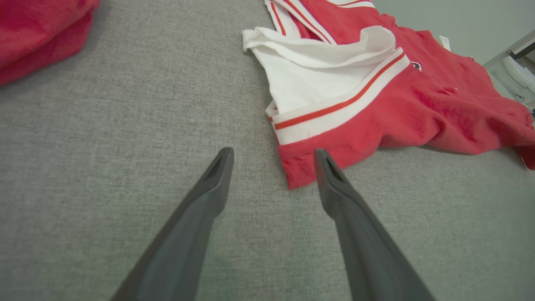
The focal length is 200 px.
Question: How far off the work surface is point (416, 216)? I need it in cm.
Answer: 0.0

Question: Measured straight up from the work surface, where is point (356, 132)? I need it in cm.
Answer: 1.8

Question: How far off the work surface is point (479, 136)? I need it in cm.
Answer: 1.5

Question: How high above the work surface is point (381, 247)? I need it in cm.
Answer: 6.6

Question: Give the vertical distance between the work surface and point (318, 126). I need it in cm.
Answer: 1.9

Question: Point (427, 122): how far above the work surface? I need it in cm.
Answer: 1.8

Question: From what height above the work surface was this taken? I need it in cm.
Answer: 11.7

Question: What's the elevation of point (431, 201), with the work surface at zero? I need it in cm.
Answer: 0.0

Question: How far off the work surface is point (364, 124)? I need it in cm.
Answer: 1.8

